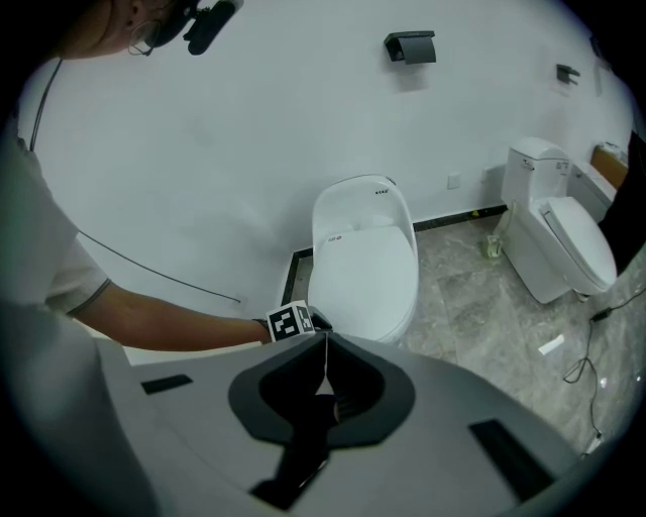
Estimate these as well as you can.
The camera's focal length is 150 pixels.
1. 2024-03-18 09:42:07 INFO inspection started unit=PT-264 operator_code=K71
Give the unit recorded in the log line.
PT-264
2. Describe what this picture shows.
A fisheye view of a room with white toilets on a grey tiled floor against a white wall, with a person's arm reaching in from the left and a black-and-white marker near the hand.
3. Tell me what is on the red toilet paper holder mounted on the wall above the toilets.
The holder on the wall is dark grey or black, not red, and no paper roll can be seen on it.
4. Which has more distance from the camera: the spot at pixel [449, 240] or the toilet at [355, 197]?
The spot at pixel [449, 240].
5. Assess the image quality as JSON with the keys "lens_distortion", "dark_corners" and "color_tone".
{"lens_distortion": "strong fisheye", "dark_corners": true, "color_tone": "cool and muted"}
